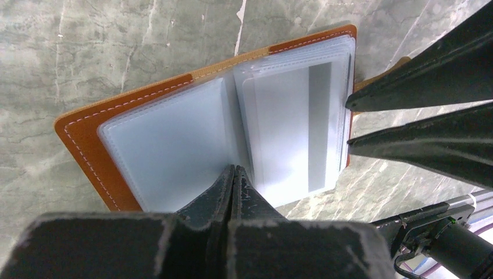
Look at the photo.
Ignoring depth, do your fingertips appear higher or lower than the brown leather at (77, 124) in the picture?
lower

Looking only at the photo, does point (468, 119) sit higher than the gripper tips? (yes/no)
yes

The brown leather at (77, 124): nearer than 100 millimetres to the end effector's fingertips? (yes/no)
yes

